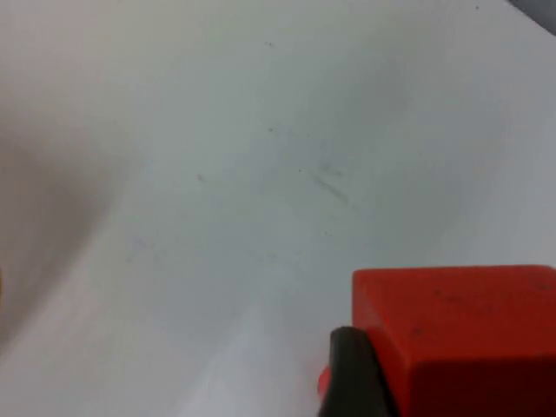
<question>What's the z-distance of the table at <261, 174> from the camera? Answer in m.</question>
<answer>0.385 m.</answer>
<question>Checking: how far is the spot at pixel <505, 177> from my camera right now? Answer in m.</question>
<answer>0.403 m.</answer>
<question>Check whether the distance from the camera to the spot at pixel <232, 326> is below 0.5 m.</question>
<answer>Yes.</answer>
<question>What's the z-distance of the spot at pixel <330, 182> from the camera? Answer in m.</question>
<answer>0.390 m.</answer>
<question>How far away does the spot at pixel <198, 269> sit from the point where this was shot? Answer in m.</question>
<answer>0.374 m.</answer>
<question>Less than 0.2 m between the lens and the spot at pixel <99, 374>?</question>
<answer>No.</answer>
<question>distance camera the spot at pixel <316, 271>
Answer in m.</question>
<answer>0.382 m.</answer>
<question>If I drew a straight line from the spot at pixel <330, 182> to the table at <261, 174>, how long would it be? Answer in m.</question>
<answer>0.051 m.</answer>
